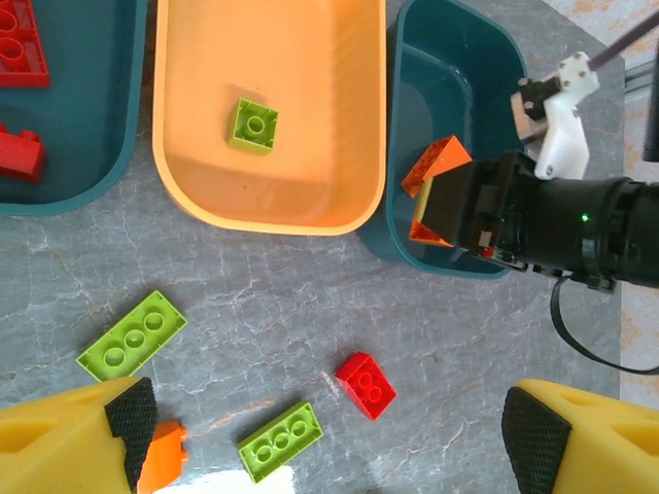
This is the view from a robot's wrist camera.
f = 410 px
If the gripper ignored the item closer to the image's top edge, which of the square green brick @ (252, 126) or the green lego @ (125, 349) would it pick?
The green lego.
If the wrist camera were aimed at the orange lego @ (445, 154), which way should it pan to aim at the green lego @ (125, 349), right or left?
Left.
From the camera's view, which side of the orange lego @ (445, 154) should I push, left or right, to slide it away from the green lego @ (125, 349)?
Left.
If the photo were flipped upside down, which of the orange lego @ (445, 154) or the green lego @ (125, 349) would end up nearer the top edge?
The green lego.
